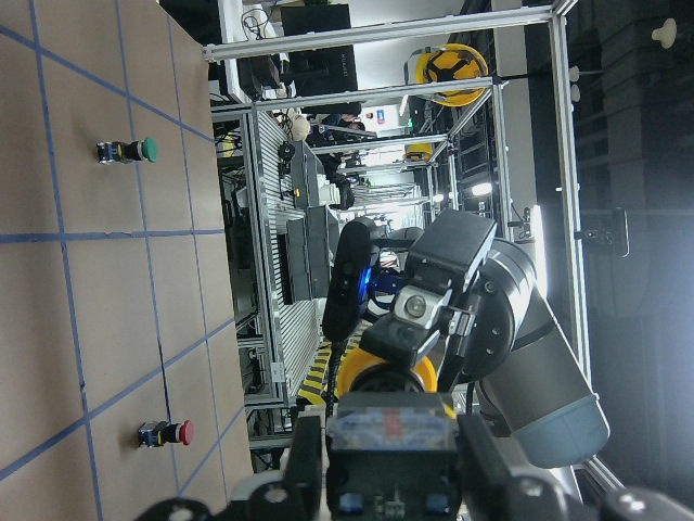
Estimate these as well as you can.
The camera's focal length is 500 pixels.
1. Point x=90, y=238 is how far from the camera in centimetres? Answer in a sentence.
The camera sees point x=90, y=238 at a depth of 71 cm.
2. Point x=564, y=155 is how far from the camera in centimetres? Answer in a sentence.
The camera sees point x=564, y=155 at a depth of 134 cm.
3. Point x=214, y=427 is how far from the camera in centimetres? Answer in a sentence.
The camera sees point x=214, y=427 at a depth of 114 cm.
